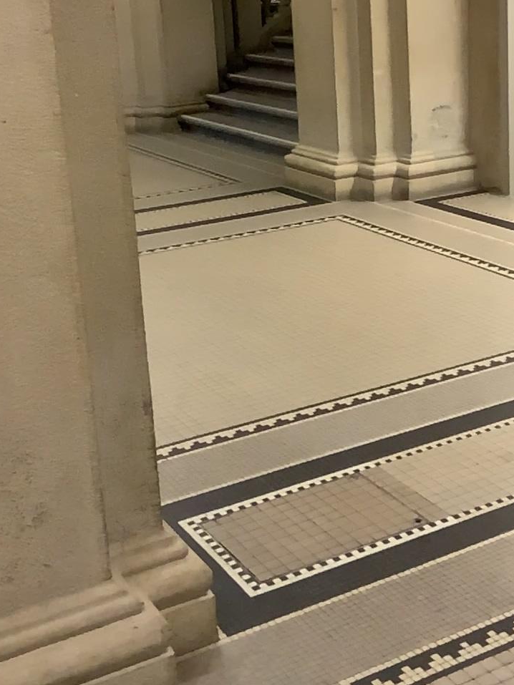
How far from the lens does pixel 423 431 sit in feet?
12.7

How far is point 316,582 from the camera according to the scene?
3.03 m

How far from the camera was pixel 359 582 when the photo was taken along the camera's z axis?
302cm

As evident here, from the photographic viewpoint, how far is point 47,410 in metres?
2.42

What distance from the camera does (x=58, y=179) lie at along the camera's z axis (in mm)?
2289

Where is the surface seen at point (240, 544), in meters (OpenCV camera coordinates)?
(-0.04, 0.55, 3.26)

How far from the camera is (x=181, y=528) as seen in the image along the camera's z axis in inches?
132

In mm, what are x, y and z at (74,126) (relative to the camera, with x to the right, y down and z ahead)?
(-368, -436, 2305)

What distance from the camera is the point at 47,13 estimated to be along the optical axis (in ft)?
7.37

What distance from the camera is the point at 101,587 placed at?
8.50 feet

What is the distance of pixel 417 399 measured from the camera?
4144 mm
